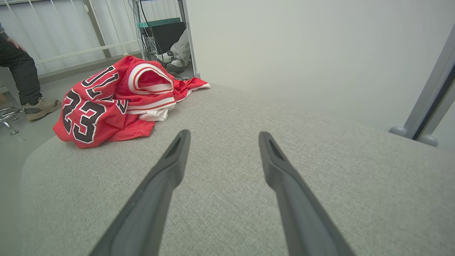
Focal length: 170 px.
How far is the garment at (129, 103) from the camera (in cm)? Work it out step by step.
True size: about 13.4 cm
Opposite edges: (109, 66), (147, 136)
Size in the image = sqrt((147 - 109)^2 + (136 - 66)^2) = 80 px
Distance from the camera = focal length * true size / size in the image = 170 * 13.4 / 80 = 28.5 cm
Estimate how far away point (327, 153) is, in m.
0.24
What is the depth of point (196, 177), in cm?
22.0
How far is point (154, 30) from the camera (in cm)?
161.7
